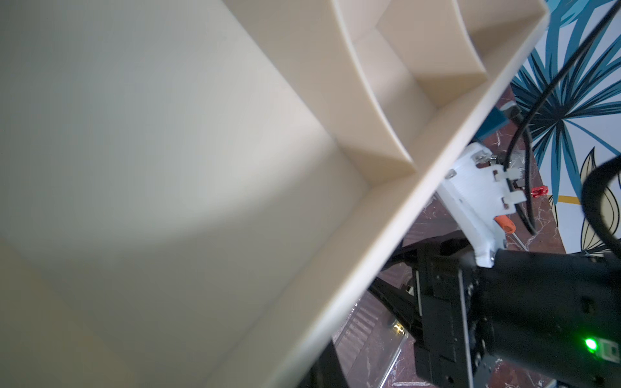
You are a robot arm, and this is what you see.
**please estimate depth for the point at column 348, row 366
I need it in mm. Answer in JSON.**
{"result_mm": 299}

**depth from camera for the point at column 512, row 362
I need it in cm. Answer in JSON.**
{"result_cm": 11}

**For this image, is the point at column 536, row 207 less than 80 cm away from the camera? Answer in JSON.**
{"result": true}

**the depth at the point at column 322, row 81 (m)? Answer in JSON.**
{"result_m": 0.07}

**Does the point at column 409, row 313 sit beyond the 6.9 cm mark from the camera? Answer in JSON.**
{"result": true}

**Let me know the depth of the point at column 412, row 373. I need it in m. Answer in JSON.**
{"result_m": 0.33}

